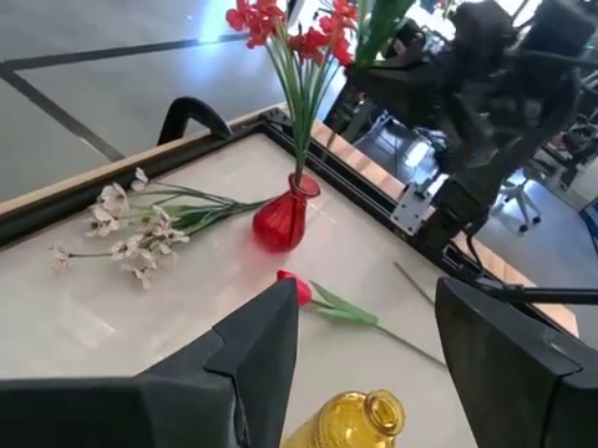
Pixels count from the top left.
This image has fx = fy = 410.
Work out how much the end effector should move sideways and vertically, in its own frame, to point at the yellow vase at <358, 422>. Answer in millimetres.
Right 10 mm and down 182 mm.
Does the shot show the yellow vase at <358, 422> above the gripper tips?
No.
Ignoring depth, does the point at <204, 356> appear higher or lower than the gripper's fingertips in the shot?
Lower.
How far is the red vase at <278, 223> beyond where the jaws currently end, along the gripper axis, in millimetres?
384 mm.
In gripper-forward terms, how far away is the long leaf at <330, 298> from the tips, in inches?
14.5 in.
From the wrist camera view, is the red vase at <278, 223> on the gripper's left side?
Yes.
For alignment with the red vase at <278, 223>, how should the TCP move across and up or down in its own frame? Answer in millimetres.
Left 77 mm and down 113 mm.
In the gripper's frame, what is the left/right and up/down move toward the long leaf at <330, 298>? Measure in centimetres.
Left 1.1 cm and down 21.1 cm.
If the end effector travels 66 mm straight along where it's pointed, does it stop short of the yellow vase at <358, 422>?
Yes.
